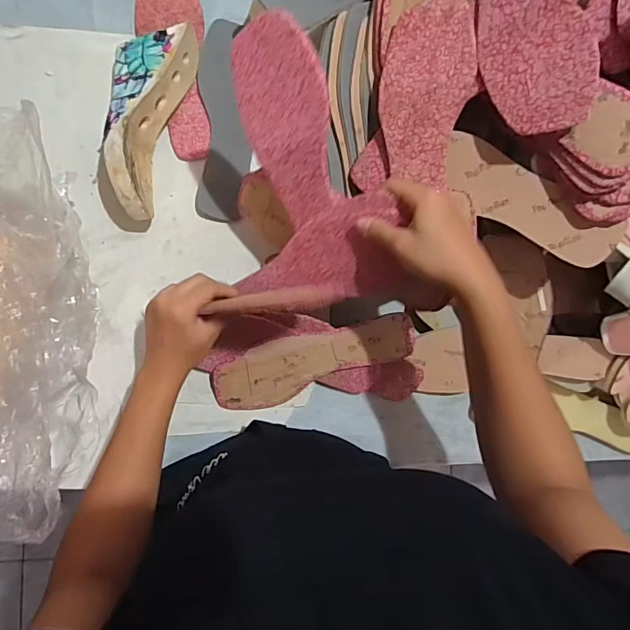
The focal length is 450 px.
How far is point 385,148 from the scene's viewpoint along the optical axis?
1.597 ft

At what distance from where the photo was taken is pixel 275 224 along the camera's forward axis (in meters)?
0.499

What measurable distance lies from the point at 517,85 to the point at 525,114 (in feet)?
0.092

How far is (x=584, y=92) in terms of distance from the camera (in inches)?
15.60

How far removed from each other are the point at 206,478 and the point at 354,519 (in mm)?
156

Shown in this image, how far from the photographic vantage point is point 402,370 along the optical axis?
56.4cm

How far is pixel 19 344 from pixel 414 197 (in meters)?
0.374

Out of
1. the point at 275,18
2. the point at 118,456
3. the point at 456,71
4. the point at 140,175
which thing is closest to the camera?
the point at 275,18

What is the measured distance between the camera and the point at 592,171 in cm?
41.4

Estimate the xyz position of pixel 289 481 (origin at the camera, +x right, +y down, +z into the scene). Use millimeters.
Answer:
(-30, 176, 478)

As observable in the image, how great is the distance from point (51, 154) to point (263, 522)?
49.3cm

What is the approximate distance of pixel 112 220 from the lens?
53.6 cm

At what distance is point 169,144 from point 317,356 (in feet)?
1.057

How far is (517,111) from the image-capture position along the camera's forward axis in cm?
42.4

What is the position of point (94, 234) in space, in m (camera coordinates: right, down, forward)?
(-0.272, -0.098, 0.531)

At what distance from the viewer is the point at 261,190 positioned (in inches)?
19.08

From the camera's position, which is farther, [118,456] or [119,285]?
[119,285]

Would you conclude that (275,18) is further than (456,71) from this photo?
No

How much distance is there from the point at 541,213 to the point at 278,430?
0.343 m

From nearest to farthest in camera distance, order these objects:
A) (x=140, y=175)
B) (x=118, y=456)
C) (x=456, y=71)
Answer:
(x=118, y=456), (x=456, y=71), (x=140, y=175)

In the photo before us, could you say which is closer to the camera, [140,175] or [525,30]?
[525,30]

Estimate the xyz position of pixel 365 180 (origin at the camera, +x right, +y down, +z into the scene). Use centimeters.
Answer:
(5.2, -14.6, 50.1)

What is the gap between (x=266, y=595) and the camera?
42.8cm
